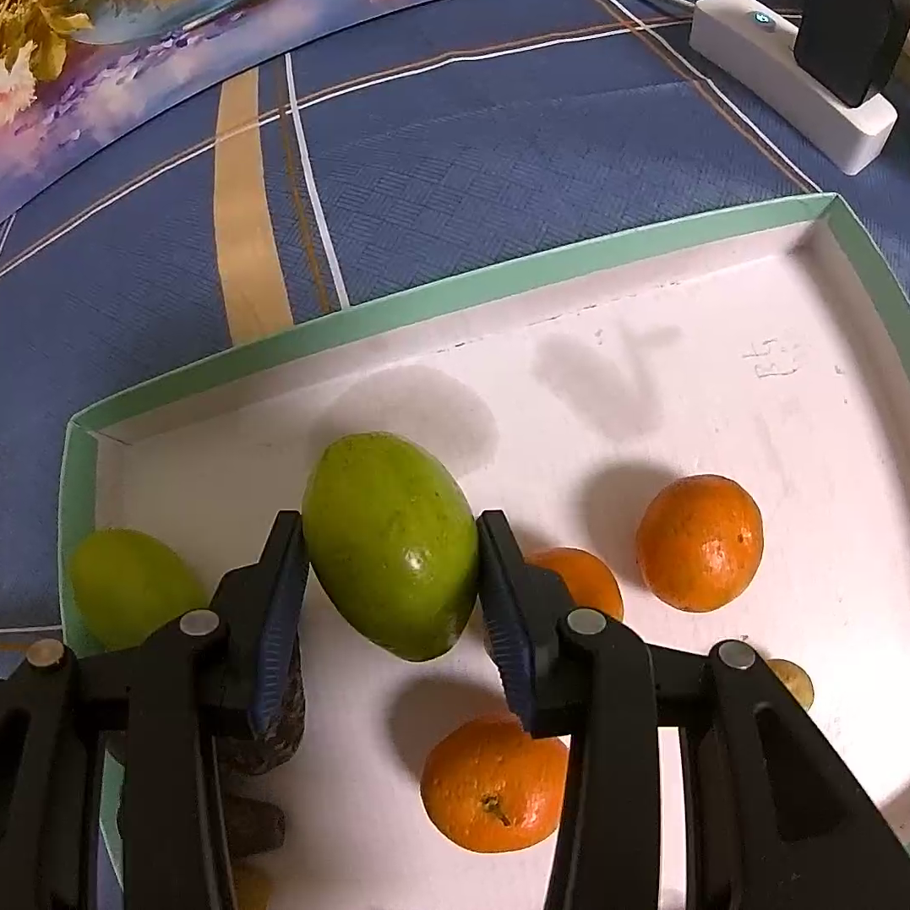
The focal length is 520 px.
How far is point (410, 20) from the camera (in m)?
0.248
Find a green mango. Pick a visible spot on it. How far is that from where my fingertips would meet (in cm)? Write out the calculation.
Where the fingertips would meet: at (389, 534), depth ≈ 12.9 cm
Green mango: at (389, 530), depth ≈ 9.7 cm
Forward = object depth − fingertip depth = 9.7 − 12.9 = -3.2 cm
Right of the fingertips ≈ 0.0 cm
Down from the fingertips ≈ -1.0 cm
Total distance = √(forward² + right² + down²) = √((-3.2)² + 0.0² + (-1.0)²) = 3.4 cm
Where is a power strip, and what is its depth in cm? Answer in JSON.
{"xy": [737, 30], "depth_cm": 15.8}
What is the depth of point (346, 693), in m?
0.133
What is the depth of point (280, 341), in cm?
15.2
